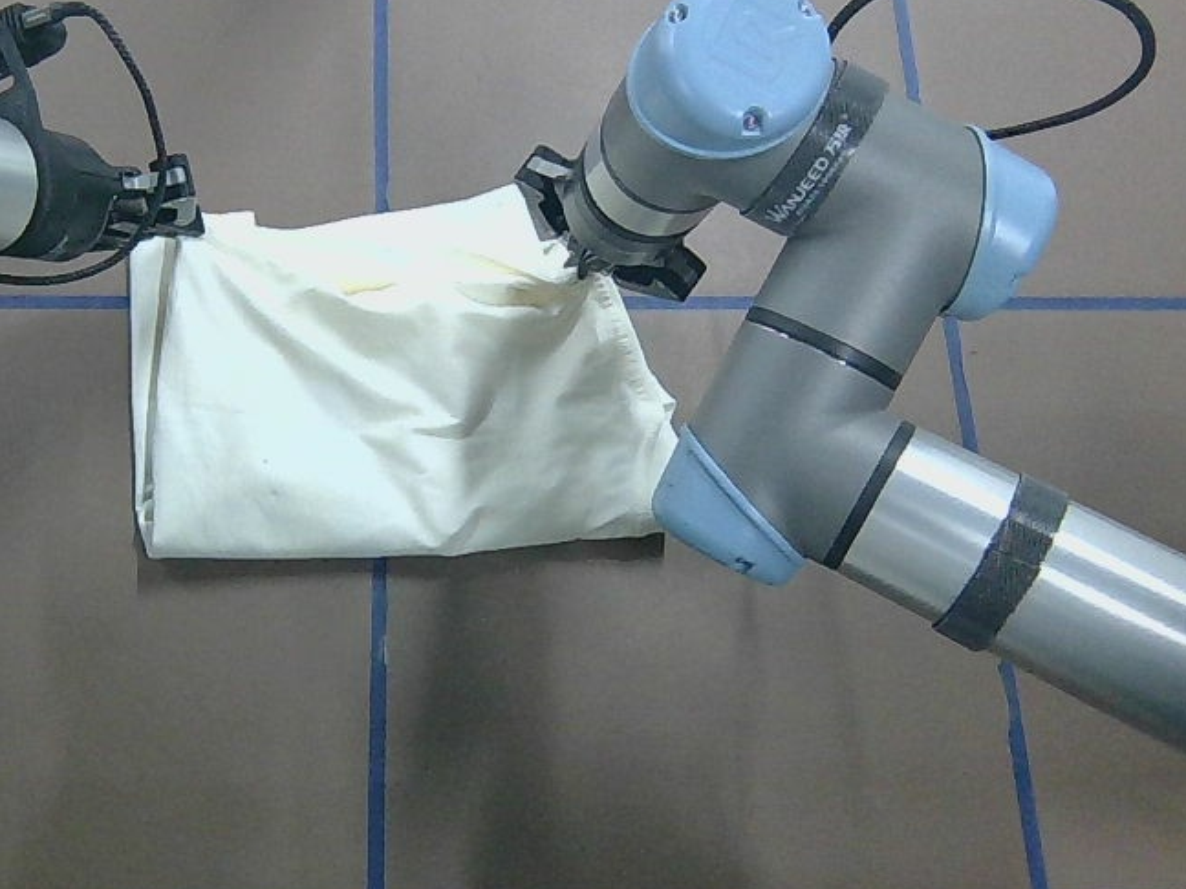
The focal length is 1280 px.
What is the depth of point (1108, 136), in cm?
94.9
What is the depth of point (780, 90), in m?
0.524
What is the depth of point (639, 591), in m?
0.827
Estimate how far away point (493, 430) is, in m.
0.853
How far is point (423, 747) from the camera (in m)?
0.792
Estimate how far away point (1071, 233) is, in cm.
92.9
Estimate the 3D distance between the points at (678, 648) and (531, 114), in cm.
41.0
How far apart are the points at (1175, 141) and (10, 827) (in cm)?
94.5
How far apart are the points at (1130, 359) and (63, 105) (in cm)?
78.6
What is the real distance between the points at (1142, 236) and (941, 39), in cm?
21.0
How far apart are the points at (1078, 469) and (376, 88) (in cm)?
56.3
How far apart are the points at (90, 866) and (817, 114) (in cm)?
57.6
